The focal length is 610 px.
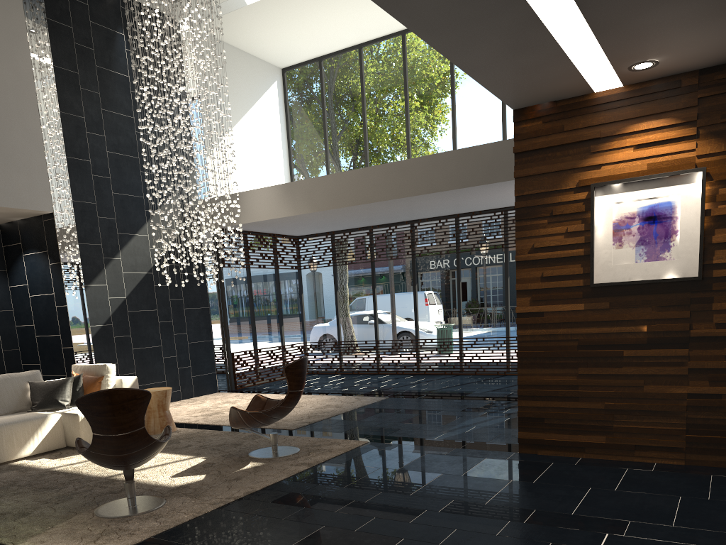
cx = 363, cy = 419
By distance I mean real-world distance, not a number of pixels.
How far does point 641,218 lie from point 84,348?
7.15m

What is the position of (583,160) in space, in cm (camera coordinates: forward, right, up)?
(466, 168, 197)

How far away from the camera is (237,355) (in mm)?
10940

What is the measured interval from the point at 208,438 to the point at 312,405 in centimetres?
216

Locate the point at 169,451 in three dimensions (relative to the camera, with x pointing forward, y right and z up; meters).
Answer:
(6.24, -1.97, -0.33)

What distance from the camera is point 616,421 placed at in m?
4.90

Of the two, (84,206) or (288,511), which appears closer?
(288,511)

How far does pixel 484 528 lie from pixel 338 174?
697 centimetres

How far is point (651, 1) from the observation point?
124 inches

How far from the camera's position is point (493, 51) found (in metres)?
3.67

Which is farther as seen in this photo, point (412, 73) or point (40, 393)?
point (412, 73)

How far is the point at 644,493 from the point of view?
410cm

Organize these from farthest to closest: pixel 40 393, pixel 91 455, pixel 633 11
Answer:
1. pixel 40 393
2. pixel 91 455
3. pixel 633 11

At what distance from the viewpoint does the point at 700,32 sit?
3.59 m

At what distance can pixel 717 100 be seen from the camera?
4.17 m

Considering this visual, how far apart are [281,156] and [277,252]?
6.23ft

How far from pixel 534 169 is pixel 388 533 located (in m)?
3.14

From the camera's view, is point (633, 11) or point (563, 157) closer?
point (633, 11)

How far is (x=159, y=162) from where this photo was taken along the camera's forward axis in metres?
8.86

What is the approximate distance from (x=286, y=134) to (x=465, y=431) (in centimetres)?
844

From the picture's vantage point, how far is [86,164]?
8393mm

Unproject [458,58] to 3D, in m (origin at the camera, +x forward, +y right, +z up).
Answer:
(3.74, 0.58, 2.21)

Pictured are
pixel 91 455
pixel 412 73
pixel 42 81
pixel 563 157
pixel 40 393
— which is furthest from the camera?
pixel 412 73
